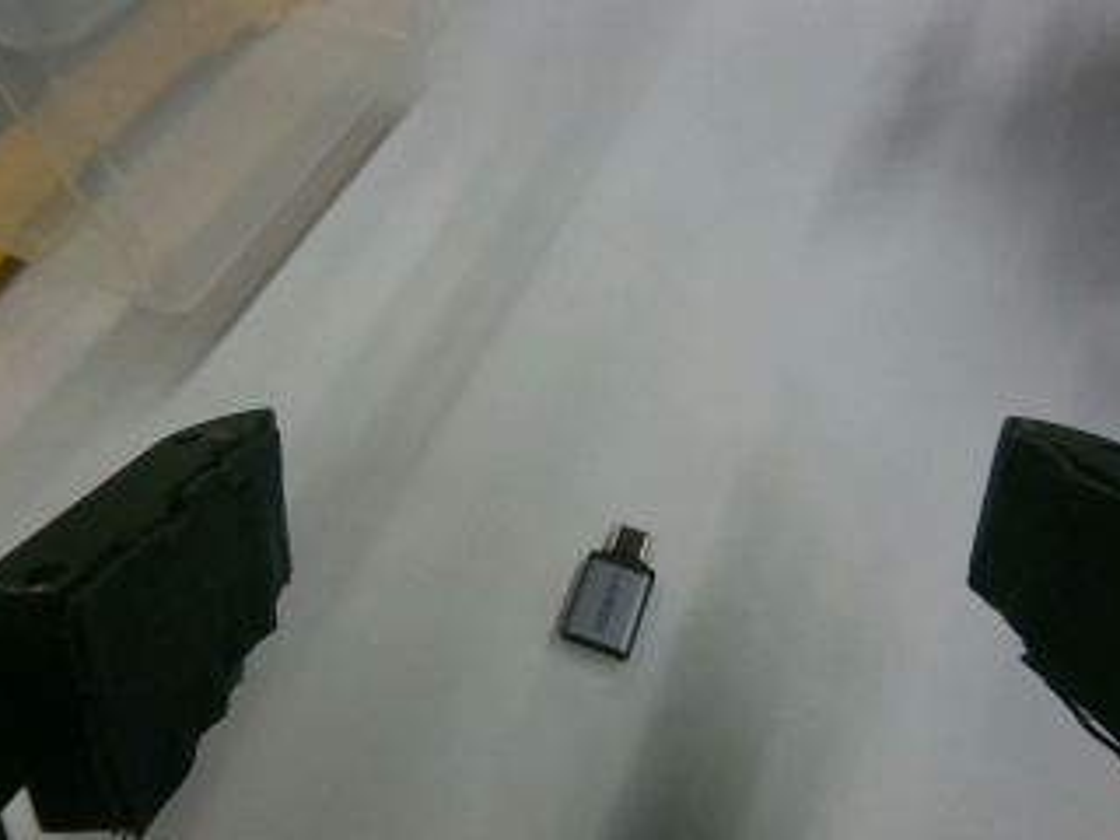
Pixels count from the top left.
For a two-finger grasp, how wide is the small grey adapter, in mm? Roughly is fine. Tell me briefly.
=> Somewhere near 14 mm.
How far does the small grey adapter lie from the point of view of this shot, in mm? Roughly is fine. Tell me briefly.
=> Approximately 152 mm.
